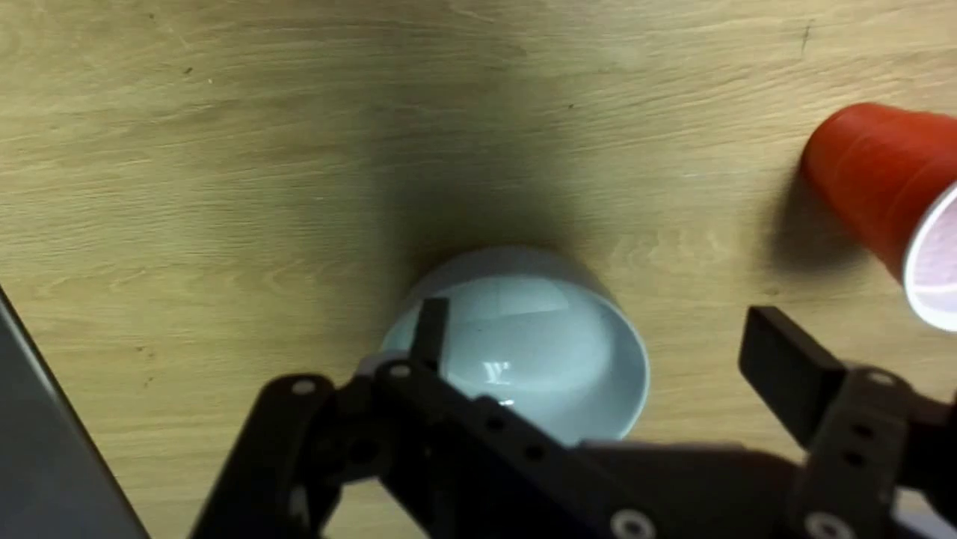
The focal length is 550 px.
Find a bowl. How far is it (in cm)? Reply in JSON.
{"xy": [539, 352], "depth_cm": 40.8}
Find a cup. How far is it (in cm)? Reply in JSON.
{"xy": [882, 173], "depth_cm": 26.9}
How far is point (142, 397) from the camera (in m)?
0.432
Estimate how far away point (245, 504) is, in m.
0.080
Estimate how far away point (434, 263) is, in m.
0.376
